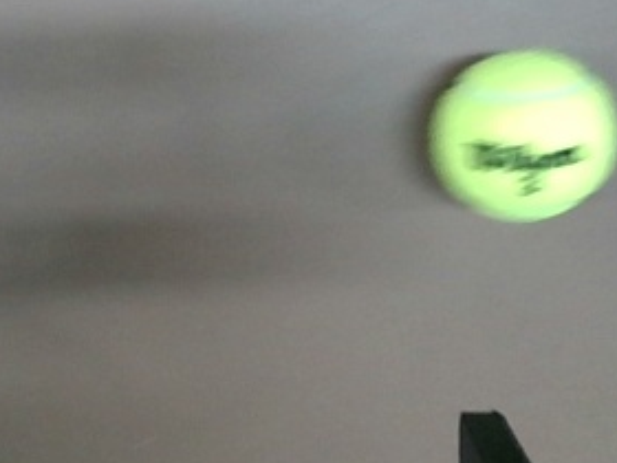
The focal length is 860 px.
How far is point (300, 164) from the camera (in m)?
0.376
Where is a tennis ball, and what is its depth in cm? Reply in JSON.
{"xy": [527, 128], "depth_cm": 31.4}
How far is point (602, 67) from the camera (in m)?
0.371
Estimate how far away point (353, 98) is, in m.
0.372
